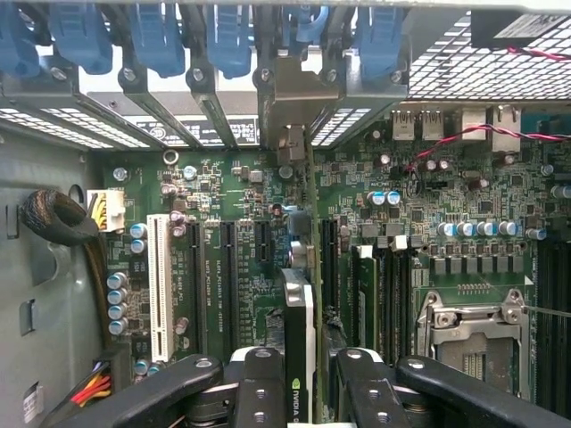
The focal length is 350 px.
How much is the distance from the surface at (445, 397) to the surface at (350, 309)?
a. 0.077 meters
b. 0.133 meters

b. 0.133 meters

For this image, is the surface at (350, 309) less than 0.52 meters away from the camera?
a. No
b. Yes

b. Yes

Is the surface at (131, 165) or is the surface at (445, 397) the farther one from the camera?
a. the surface at (445, 397)
b. the surface at (131, 165)

b. the surface at (131, 165)

how far away is the surface at (135, 272) from the camera in this shot
a. 0.126 meters
b. 0.213 meters
c. 0.075 meters

b. 0.213 meters

